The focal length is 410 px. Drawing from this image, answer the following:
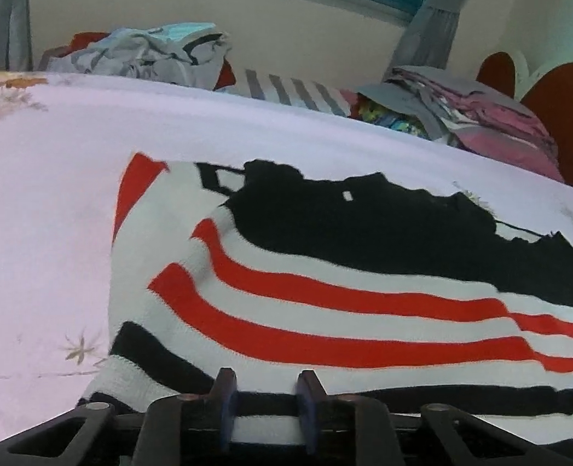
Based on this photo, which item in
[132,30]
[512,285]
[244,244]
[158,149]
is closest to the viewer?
[244,244]

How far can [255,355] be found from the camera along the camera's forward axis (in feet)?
0.565

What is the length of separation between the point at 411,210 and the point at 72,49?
135.4 cm

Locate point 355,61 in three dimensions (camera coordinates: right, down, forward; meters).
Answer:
(0.320, -0.800, 1.769)

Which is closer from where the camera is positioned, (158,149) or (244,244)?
(244,244)

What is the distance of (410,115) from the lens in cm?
115.5

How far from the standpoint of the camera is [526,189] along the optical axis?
0.501 m

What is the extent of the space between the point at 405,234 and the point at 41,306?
24.4 centimetres

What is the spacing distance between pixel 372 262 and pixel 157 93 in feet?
1.019

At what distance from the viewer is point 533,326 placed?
0.238 m

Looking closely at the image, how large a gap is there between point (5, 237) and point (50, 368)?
101 millimetres

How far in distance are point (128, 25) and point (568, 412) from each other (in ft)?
6.089

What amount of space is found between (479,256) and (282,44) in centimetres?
161.9

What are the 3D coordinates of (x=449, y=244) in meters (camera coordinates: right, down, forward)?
(0.127, 0.007, 0.303)

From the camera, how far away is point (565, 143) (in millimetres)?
1255

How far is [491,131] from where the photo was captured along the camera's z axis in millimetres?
994

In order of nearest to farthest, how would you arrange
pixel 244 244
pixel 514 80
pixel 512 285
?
1. pixel 244 244
2. pixel 512 285
3. pixel 514 80

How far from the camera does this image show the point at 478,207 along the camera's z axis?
0.375 meters

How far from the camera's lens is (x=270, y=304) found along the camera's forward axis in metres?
0.200

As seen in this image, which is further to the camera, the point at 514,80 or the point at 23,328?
the point at 514,80

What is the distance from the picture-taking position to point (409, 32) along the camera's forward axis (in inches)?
67.06

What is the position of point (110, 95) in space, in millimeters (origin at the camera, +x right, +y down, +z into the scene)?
(-185, -153, 394)

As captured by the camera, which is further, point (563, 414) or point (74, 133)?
point (74, 133)
